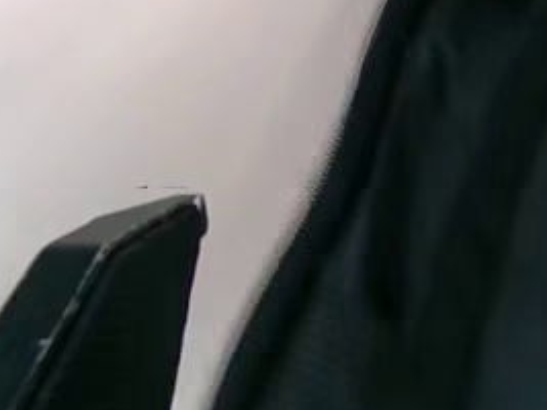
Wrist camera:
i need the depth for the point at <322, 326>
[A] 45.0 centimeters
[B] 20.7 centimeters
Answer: B
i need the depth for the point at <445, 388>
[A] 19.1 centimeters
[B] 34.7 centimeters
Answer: A
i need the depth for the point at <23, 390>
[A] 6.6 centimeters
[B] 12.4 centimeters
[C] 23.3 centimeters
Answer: A
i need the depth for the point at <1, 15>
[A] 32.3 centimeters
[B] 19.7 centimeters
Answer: A
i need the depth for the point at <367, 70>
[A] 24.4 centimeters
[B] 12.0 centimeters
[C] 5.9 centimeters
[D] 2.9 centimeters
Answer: A
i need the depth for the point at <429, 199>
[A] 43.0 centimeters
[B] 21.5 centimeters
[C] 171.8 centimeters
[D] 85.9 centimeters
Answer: B
